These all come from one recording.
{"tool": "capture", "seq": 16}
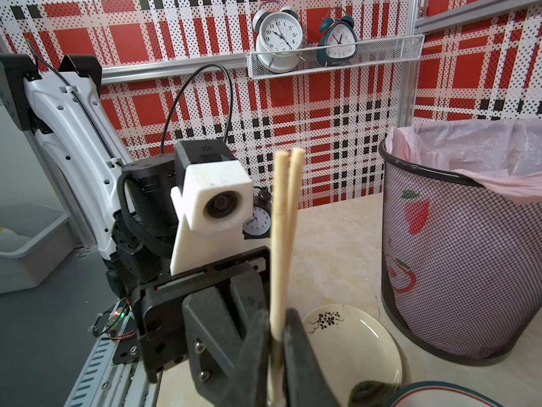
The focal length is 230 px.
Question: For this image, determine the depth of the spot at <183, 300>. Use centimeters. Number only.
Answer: 14.3

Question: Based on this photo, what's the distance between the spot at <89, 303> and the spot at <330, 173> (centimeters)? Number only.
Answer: 73.3

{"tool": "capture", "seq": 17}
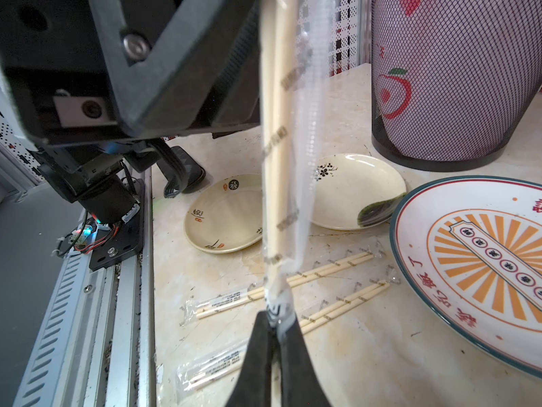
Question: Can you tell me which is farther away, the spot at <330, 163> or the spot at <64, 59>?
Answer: spot at <330, 163>

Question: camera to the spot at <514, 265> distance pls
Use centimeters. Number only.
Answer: 21.1

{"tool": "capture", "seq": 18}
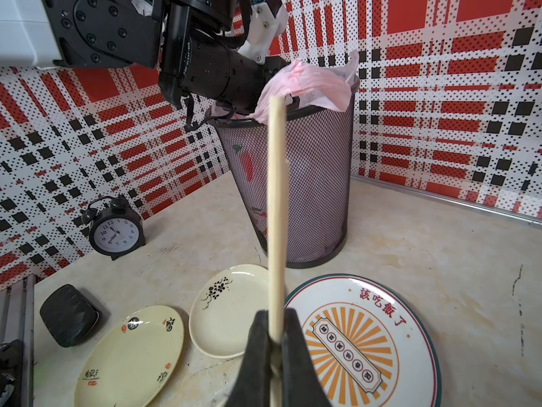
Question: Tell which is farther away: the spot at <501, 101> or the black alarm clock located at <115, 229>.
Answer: black alarm clock located at <115, 229>

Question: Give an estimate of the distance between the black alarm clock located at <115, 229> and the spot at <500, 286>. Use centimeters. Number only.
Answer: 73.1

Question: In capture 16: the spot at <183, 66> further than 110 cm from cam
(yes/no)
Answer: no

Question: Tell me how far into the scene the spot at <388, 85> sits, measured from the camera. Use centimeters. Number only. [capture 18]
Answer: 50.0

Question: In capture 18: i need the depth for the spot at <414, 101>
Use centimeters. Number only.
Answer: 48.2

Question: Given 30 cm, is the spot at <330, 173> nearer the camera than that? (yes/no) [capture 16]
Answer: no

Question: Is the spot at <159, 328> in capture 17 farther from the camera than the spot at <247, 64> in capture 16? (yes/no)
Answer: no

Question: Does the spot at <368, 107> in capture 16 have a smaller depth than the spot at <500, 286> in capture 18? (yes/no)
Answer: no

